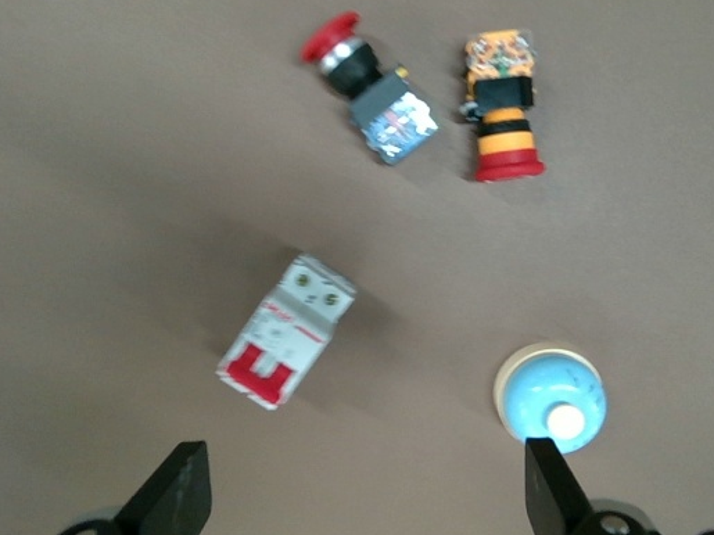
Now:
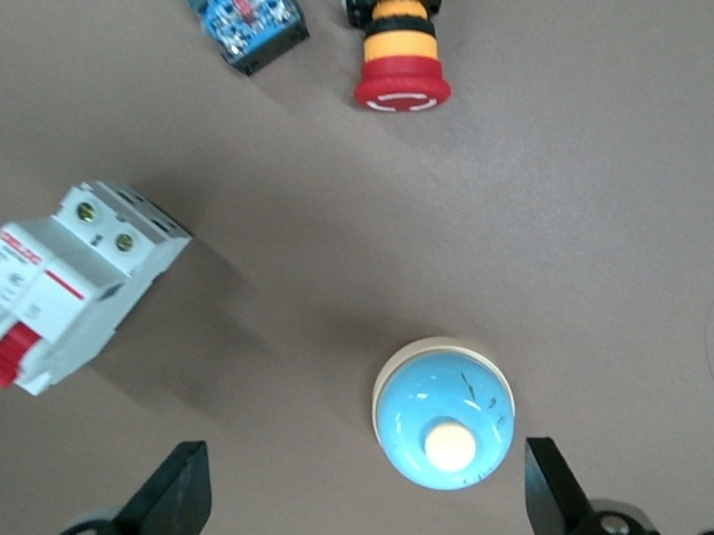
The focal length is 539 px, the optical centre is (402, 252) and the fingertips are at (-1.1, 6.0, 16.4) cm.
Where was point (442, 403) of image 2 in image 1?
[555, 392]
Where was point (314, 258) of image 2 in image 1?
[445, 293]
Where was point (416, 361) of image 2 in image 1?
[530, 362]
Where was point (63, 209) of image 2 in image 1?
[286, 280]
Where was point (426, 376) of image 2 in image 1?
[539, 373]
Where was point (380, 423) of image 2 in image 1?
[507, 410]
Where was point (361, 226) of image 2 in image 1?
[478, 267]
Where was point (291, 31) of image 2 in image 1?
[428, 135]
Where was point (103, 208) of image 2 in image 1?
[313, 276]
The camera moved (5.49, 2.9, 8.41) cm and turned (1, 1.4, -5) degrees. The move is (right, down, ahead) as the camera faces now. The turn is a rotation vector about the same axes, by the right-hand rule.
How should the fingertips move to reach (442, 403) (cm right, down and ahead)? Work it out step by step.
Match in image 1: (555, 392)
Lens distortion: small
With the camera's turn undone = (555, 392) rotated by (-1, -1.4, 5) degrees = (528, 413)
Parallax in x = 528 − 442 = 86 px
Pixels from centre = 528 − 402 = 126 px
Depth = (focal length × move right − pixels from centre × move ahead) ÷ parallax = (539 × 5.49 − 126 × 8.41) ÷ 86 = (2959.11 − 1059.66) ÷ 86 = 1899.45 ÷ 86 = 22.1 cm
Right of the camera = (x − centre x) × depth ÷ focal length = (442 − 402) × 22.1 ÷ 539 = 1.6 cm
Down from the camera = (y − centre y) × depth ÷ focal length = (403 − 252) × 22.1 ÷ 539 = 6.2 cm
From the fingertips = (right, down, depth) − fingertips = (1.6, 6.2, 22.1) − (-1.1, 6.0, 16.4) = (2.7, 0.2, 5.7) cm
Is that point where the fingertips would close? no
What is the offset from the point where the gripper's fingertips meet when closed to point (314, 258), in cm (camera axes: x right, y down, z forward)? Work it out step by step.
Match in image 1: (445, 293)
Lens distortion: small
With the camera's turn undone = (445, 293) rotated by (-1, -1.4, 5) degrees = (428, 305)
Parallax in x = 428 − 314 = 114 px
Pixels from centre = 428 − 402 = 26 px
Depth = (focal length × move right − pixels from centre × move ahead) ÷ parallax = (539 × 5.49 − 26 × 8.41) ÷ 114 = (2959.11 − 218.66) ÷ 114 = 2740.45 ÷ 114 = 24.0 cm
Right of the camera = (x − centre x) × depth ÷ focal length = (314 − 402) × 24.0 ÷ 539 = -3.9 cm
Down from the camera = (y − centre y) × depth ÷ focal length = (258 − 252) × 24.0 ÷ 539 = 0.3 cm
From the fingertips = (right, down, depth) − fingertips = (-3.9, 0.3, 24.0) − (-1.1, 6.0, 16.4) = (-2.8, -5.7, 7.6) cm
Is that point where the fingertips would close? no
